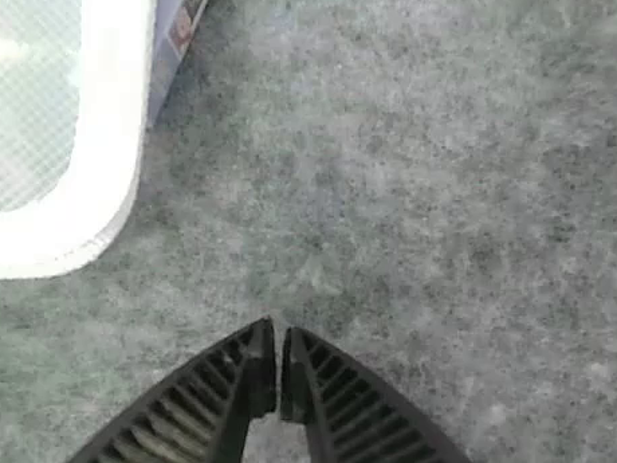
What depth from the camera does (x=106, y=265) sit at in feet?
0.511

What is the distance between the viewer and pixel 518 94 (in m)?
0.152

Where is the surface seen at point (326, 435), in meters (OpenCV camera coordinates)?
(0.003, 0.033, 0.098)

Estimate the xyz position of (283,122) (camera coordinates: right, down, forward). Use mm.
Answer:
(-6, -28, 154)

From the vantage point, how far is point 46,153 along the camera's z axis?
0.522ft

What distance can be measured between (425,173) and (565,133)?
36 mm

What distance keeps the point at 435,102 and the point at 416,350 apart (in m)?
0.063

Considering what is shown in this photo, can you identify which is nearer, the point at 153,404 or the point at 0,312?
the point at 153,404

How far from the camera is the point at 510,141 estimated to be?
0.497 feet

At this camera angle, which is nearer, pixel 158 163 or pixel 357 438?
pixel 357 438

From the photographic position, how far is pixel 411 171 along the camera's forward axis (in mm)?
152

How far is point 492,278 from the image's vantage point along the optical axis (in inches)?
5.87

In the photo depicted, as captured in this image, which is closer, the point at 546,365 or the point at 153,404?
the point at 153,404

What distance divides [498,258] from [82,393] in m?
0.110

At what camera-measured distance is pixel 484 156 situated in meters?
0.152

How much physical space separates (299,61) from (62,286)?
84 mm

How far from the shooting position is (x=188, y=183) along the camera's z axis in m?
0.156

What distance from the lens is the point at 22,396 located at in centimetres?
15.4

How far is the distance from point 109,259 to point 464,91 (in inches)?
3.93

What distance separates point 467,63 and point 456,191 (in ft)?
0.107

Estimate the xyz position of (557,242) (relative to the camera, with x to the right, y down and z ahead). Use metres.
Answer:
(0.062, 0.003, 0.149)
